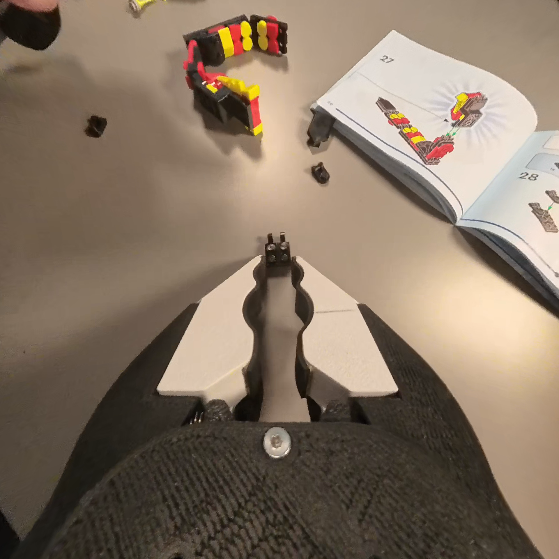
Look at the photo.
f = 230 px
**Question:** Which one is closer up, the surface at <229, 540> or the surface at <500, 225>? Tell me briefly.
**Answer:** The nearer one is the surface at <229, 540>.

**Question:** Along the viewing direction, how far away is the surface at <48, 476>? Tell me briefly.
**Answer:** That's 13.0cm.

**Question:** Is it the surface at <168, 366> or the surface at <10, 198> that's closer to the camera? Tell me briefly.
**Answer:** Going with the surface at <168, 366>.

**Question:** How far into the scene is the surface at <293, 319>, counting from the camera? Tell me briefly.
**Answer:** The depth is 15.0cm.

**Question:** From this vantage point, how far off is the surface at <514, 407>? Tell me briefly.
**Answer:** Depth: 14.4cm.

**Question:** Could you tell me how far apart the surface at <293, 319> and the surface at <48, 476> really are? Tell me briefly.
**Answer:** About 16.2cm, straight-line.

